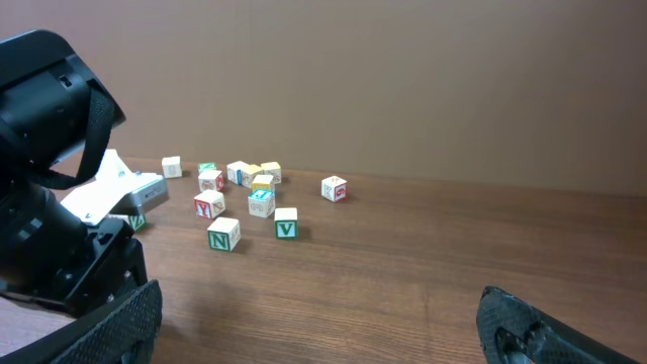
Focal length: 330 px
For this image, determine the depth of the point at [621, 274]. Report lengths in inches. 15.2 in
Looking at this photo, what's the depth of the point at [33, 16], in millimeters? 607 mm
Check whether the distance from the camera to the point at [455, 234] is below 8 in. no
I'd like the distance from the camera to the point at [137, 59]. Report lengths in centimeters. 61.1 cm
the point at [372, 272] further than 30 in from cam no
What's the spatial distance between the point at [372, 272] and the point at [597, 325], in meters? 0.225 m
